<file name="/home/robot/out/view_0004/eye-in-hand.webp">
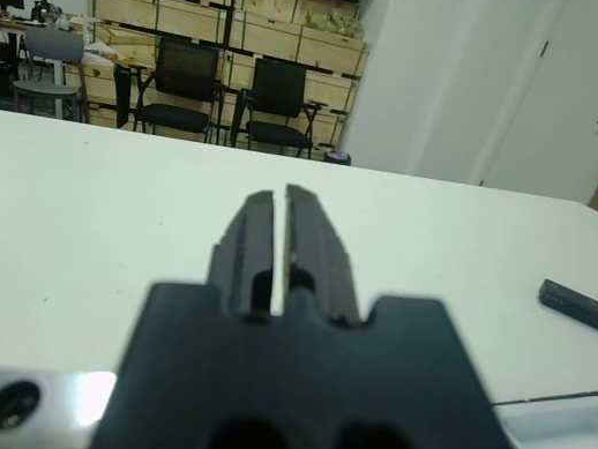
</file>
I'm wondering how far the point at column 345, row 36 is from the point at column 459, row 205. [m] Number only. 2.71
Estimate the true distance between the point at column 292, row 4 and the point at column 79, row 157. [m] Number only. 2.99
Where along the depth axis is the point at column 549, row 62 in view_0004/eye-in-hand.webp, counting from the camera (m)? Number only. 2.31
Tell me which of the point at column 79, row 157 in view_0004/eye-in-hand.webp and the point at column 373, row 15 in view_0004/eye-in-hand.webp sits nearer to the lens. point at column 79, row 157 in view_0004/eye-in-hand.webp
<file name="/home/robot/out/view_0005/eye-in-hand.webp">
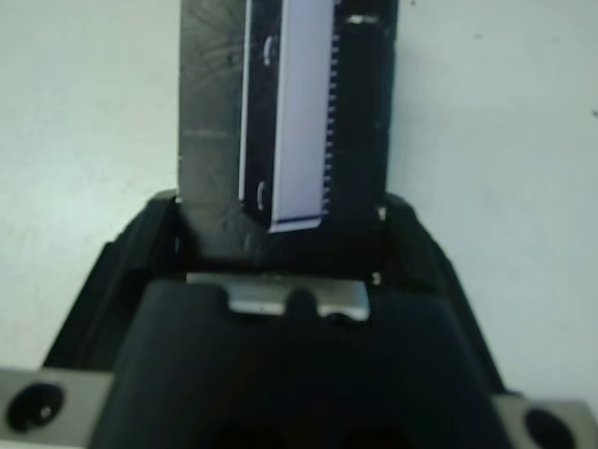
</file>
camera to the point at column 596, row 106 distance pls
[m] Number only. 0.14
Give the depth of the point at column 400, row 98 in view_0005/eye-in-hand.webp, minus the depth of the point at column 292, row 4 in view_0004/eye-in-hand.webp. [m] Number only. -2.70
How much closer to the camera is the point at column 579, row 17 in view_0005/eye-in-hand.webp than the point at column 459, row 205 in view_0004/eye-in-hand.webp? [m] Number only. 0.44
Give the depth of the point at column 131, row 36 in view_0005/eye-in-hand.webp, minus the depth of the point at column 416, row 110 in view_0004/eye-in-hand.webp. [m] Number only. -2.60
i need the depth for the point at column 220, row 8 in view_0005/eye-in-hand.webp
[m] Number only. 0.08
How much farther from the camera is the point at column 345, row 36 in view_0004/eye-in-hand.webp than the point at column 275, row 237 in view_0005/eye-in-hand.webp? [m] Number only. 2.75
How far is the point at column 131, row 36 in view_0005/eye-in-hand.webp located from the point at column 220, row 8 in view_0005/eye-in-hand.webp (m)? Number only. 0.06
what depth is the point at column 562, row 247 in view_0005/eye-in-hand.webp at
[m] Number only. 0.12
